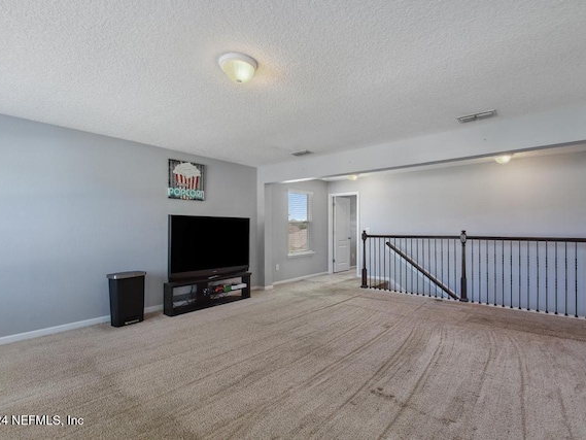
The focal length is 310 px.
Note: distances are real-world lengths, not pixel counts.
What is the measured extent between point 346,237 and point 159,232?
16.9 ft

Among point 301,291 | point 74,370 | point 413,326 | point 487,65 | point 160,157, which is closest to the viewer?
point 487,65

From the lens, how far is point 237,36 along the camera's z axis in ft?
6.43

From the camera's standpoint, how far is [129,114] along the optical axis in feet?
11.0

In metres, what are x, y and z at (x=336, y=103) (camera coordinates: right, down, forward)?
(0.43, -1.16, 3.04)

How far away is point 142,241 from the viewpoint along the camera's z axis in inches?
177

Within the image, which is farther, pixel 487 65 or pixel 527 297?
pixel 527 297

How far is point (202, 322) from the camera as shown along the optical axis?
4.08m

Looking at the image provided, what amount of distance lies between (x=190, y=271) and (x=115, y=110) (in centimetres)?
241

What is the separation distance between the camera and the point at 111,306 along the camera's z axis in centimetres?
395

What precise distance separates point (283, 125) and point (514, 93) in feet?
7.61

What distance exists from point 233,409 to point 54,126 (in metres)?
3.82

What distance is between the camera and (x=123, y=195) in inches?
170

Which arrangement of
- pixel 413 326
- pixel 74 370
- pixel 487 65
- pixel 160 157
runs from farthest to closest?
pixel 160 157, pixel 413 326, pixel 74 370, pixel 487 65

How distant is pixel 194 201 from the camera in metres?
5.14

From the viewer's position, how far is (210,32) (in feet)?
6.30

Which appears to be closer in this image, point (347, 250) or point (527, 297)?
point (527, 297)

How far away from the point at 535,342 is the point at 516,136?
226 centimetres

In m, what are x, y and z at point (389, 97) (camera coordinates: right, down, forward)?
(0.92, -1.16, 2.88)

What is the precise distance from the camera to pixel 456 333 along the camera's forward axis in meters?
3.56

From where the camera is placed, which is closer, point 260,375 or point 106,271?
point 260,375

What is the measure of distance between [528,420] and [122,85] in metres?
3.93

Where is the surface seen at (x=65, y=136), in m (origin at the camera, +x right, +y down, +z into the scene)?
(-2.80, -1.03, 3.81)
